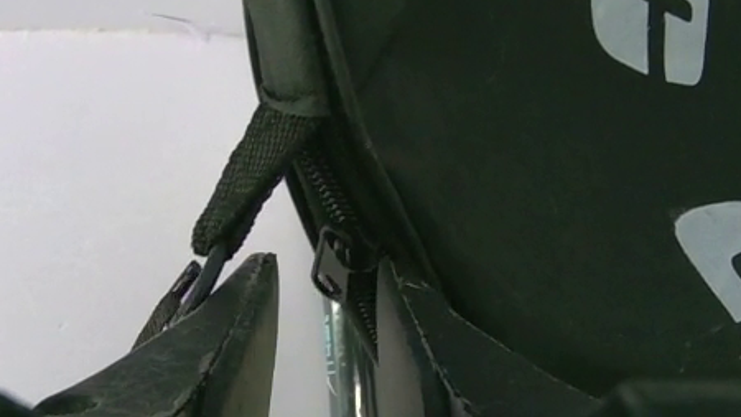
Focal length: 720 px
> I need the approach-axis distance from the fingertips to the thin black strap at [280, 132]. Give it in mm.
9 mm.
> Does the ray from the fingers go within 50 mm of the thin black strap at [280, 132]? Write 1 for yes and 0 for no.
1
